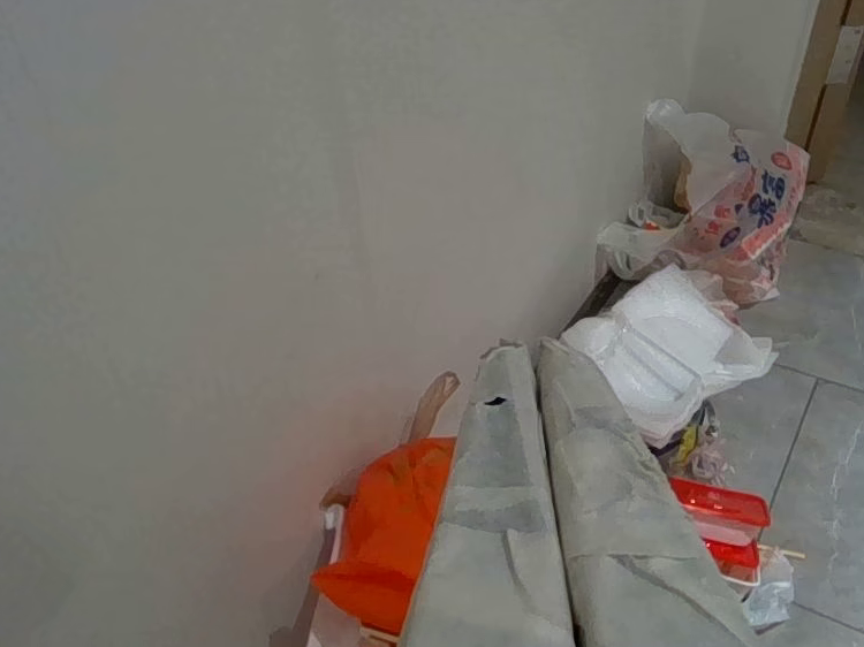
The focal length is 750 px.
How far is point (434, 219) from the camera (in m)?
0.72
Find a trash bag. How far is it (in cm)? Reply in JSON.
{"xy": [725, 175], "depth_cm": 116.3}
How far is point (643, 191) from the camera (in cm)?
129.9
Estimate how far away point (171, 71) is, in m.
0.42
